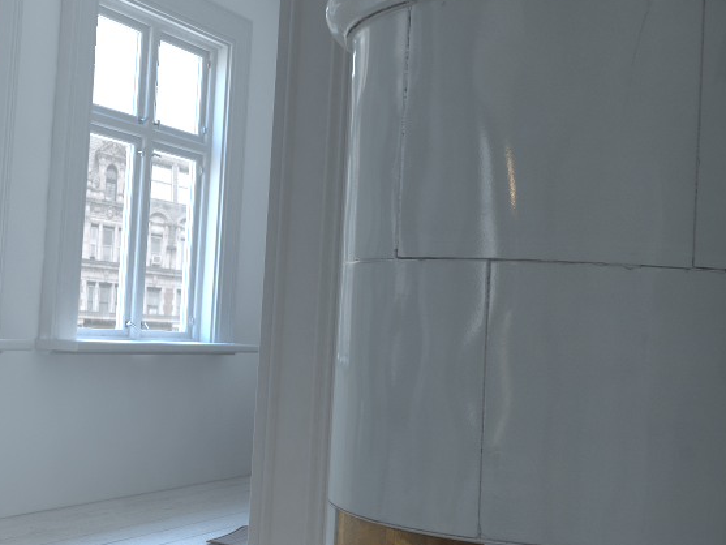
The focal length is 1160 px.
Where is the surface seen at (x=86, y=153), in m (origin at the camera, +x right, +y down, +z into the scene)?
(-1.23, -0.53, 5.30)

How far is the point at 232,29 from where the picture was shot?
630 centimetres

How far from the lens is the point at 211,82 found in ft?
20.7

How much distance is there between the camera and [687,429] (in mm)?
1246

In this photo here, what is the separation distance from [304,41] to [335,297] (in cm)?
47

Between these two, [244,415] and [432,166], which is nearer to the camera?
[432,166]

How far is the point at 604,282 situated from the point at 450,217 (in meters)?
0.20

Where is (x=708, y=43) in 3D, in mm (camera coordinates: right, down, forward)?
(387, -257, 1268)

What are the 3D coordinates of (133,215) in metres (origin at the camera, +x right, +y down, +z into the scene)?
(-1.12, -0.28, 5.79)

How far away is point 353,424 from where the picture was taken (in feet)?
4.77

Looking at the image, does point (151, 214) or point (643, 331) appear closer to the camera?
point (643, 331)

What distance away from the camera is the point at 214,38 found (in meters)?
6.19

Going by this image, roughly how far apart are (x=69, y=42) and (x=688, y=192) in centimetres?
435

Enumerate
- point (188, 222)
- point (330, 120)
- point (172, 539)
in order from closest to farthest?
point (330, 120) < point (172, 539) < point (188, 222)

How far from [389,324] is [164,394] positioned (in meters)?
4.71

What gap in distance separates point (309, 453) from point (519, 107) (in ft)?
3.08

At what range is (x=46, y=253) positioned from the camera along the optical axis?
203 inches

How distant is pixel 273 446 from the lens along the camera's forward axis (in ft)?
6.82

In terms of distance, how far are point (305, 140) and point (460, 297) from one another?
2.78 ft

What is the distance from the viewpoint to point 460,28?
1.35 meters

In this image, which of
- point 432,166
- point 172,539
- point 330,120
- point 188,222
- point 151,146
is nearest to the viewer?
point 432,166

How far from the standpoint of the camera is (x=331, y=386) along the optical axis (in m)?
2.03
